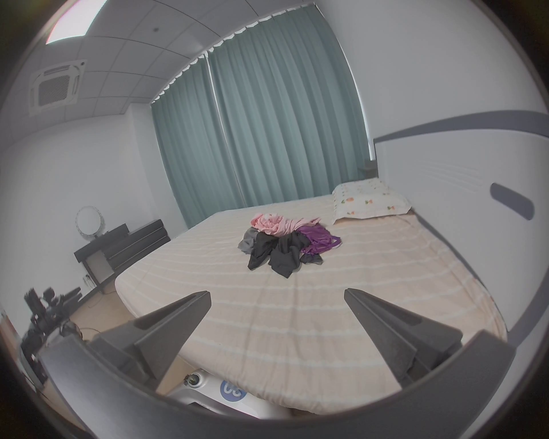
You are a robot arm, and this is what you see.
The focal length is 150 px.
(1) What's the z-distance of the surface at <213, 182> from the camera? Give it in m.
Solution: 2.181
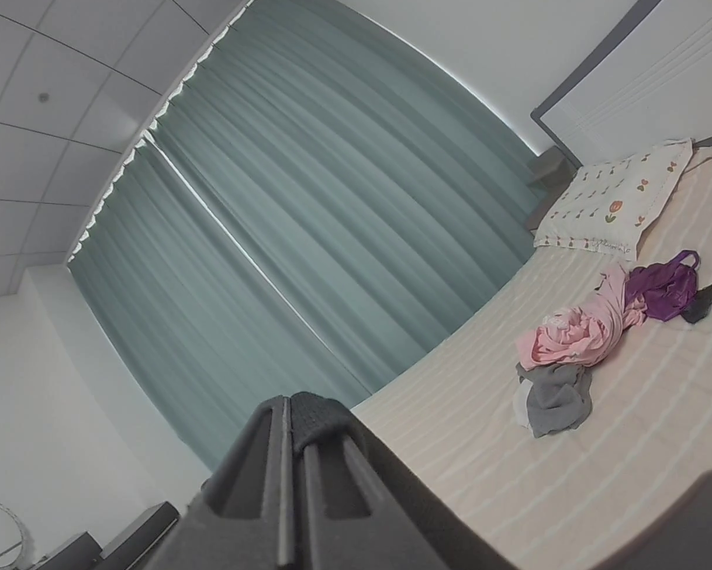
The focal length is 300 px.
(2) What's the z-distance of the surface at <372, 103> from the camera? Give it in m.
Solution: 1.661
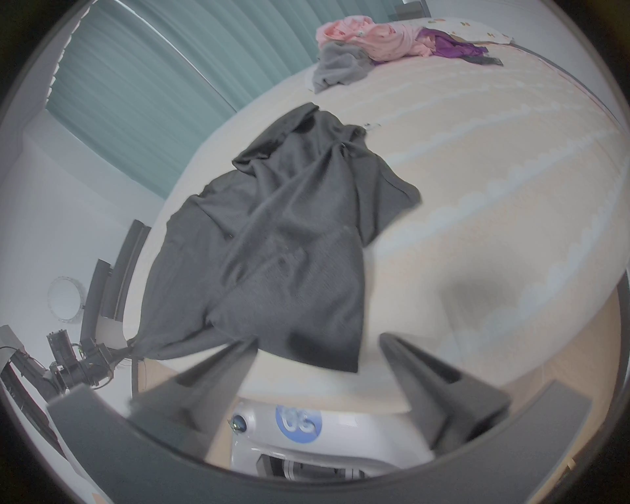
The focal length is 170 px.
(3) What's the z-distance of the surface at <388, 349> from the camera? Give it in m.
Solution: 0.081
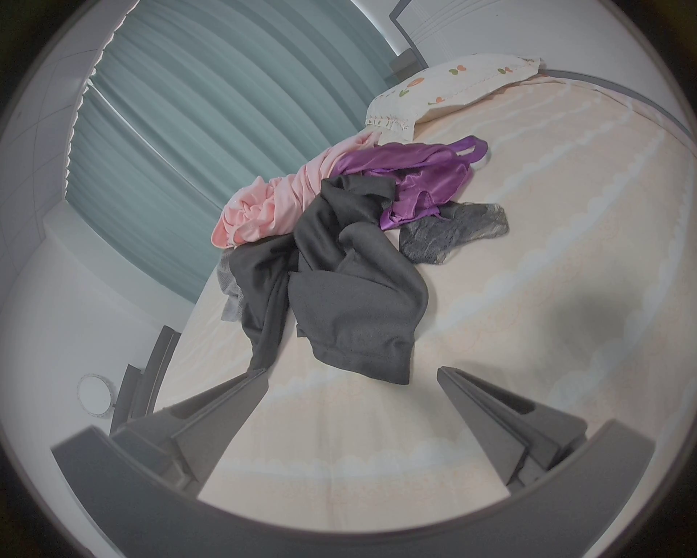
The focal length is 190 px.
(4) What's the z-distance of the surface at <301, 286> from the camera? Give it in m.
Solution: 0.200
